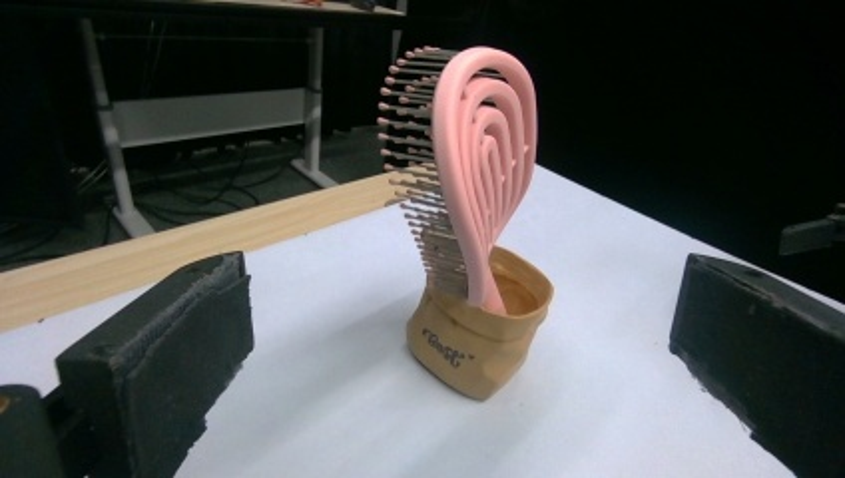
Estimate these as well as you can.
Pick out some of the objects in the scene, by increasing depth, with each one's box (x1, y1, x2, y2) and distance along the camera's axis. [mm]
- brown cup: [407, 247, 554, 400], 259 mm
- white metal desk frame: [80, 18, 337, 237], 1788 mm

